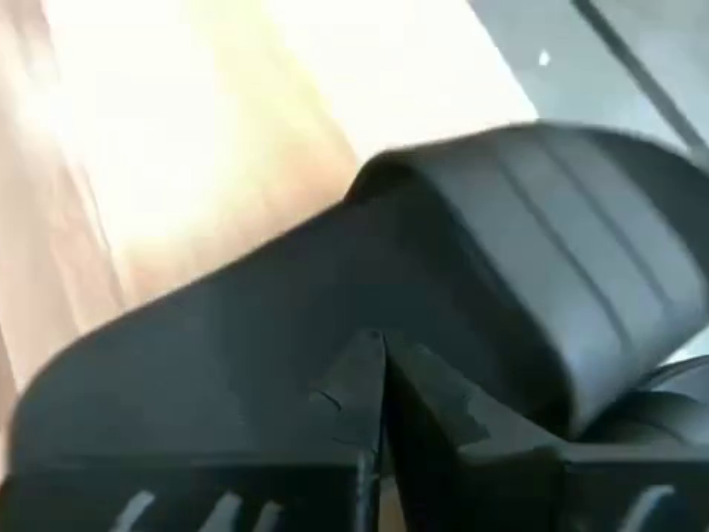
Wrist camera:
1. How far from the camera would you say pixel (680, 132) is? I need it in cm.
158.9 cm
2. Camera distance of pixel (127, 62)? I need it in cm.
20.8 cm
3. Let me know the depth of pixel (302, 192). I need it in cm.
19.8 cm
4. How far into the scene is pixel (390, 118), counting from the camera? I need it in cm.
21.7 cm
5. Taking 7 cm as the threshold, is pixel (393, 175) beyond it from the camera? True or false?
true
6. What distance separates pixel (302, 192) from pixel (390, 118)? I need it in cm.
5.6 cm
